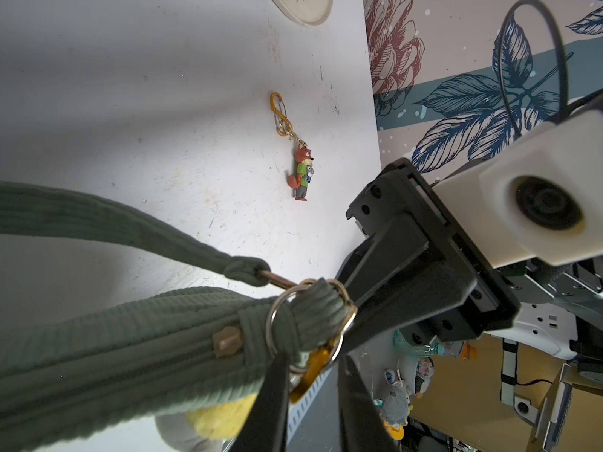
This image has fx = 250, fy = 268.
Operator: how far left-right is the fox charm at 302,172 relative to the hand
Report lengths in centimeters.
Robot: left 2.0cm
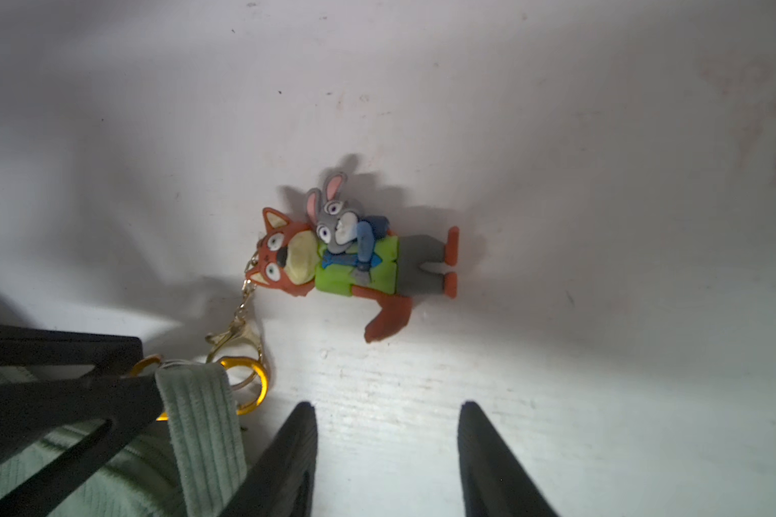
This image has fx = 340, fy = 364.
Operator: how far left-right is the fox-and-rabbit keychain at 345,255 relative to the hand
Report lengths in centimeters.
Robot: left 1.4cm
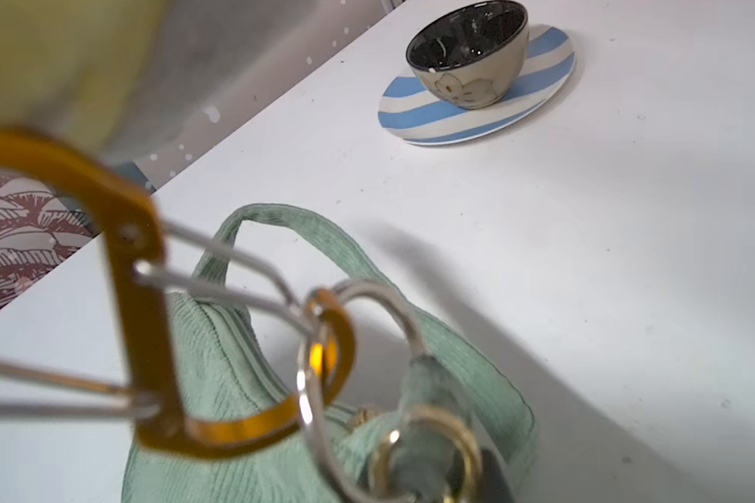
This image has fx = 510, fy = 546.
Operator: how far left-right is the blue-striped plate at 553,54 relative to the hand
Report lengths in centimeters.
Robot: right 11.6cm
